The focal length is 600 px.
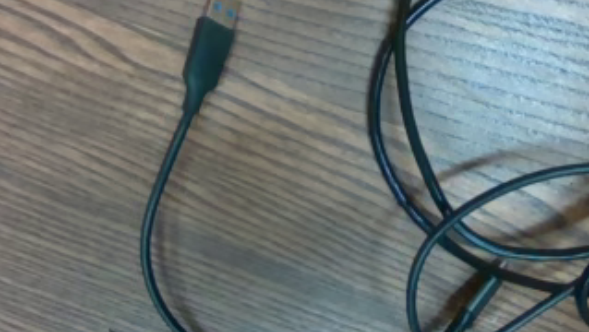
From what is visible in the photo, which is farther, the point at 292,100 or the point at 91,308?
the point at 91,308

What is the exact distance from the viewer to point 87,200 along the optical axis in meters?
0.272

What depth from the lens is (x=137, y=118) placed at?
0.871ft

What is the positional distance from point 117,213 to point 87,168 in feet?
0.073

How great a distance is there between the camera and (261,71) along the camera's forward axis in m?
0.257

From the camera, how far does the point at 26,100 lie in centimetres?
27.0

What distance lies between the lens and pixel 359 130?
254 mm

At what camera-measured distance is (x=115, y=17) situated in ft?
0.859

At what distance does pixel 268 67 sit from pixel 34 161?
0.107 m

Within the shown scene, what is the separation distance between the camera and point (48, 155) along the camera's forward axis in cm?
27.2

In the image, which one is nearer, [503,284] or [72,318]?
[503,284]

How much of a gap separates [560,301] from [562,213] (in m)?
0.040

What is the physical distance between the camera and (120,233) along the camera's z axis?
272 mm

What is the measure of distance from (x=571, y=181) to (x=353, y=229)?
9.7 centimetres

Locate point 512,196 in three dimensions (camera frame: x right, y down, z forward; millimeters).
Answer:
(95, 13, 250)

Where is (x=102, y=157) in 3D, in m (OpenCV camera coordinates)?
(-0.079, -0.003, 0.269)

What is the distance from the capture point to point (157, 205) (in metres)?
0.269

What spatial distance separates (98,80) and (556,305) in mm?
220

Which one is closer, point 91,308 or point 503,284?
point 503,284

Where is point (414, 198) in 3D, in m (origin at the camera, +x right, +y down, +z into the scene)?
(0.052, 0.014, 0.255)

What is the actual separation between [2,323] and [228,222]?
10.9 cm
